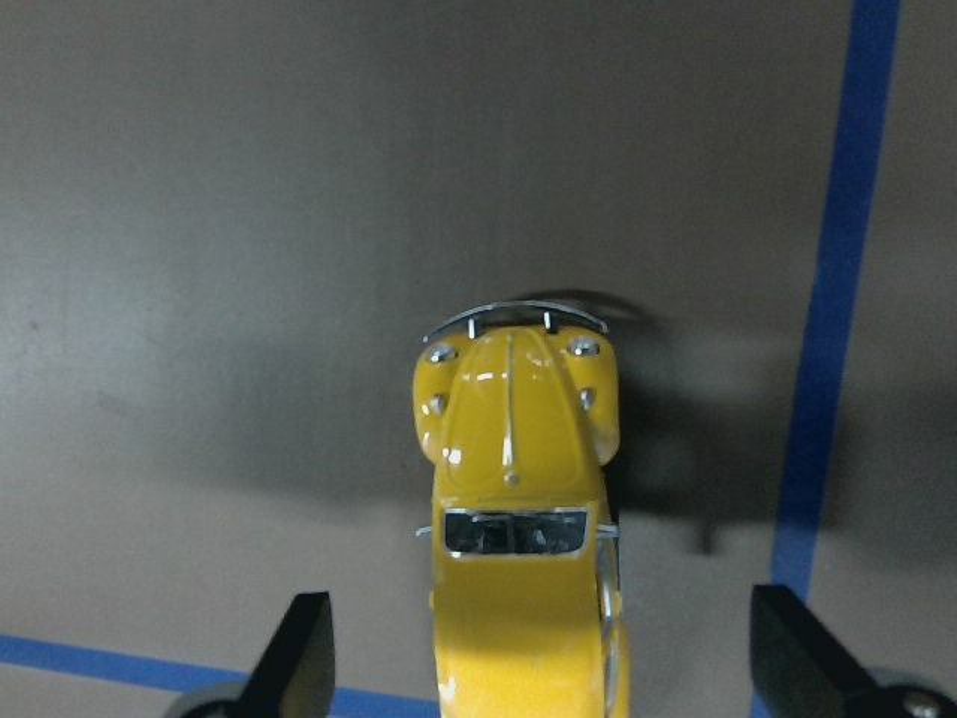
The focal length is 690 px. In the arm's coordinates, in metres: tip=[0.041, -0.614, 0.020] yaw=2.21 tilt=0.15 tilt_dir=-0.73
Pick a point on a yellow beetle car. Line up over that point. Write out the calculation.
Yellow beetle car: pixel (516, 377)
Where the gripper would land: (536, 610)
Offset right in the picture ~ -0.004 m
Offset up in the picture ~ 0.055 m
Picture right, in the arm's axes = (cos(yaw), sin(yaw)) = (cos(2.21), sin(2.21)) = (-0.597, 0.803)
Picture up, in the arm's axes = (-sin(yaw), cos(yaw)) = (-0.803, -0.597)
Move = offset right * picture right + offset up * picture up = -0.004 * (-0.597, 0.803) + 0.055 * (-0.803, -0.597) = (-0.042, -0.036) m
New position = tip + move = (0.041, -0.614) + (-0.042, -0.036) = (-0.001, -0.650) m
Length of the move = sqrt((-0.042)**2 + (-0.036)**2) = 0.055 m
Lined up already (within 0.02 m)? 0.055 >= 0.02, so no
